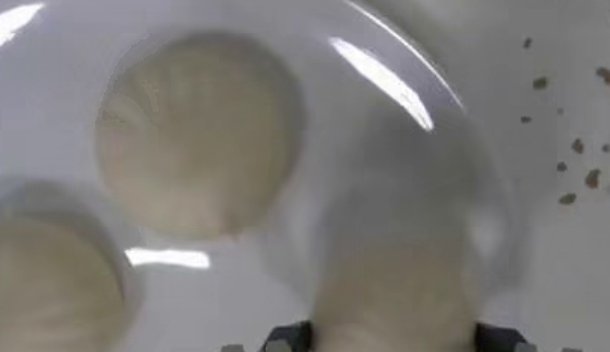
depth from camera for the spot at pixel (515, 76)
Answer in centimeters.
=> 25.8
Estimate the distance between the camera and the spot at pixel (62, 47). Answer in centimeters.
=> 23.1
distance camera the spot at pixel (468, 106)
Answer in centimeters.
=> 25.6
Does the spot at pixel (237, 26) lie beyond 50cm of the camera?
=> no
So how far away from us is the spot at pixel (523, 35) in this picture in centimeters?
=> 25.8
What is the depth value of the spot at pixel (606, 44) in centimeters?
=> 26.0
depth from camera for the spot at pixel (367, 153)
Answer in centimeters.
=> 24.2
